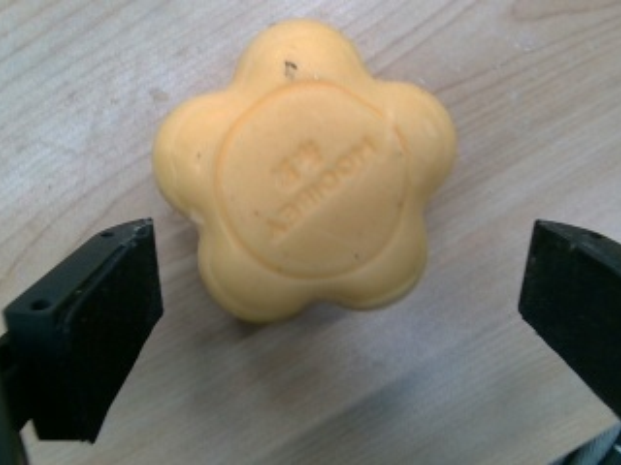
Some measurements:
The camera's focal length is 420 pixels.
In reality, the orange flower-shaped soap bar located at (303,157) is 58 millimeters wide.
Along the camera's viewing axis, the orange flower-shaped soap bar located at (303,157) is 78 millimeters out.
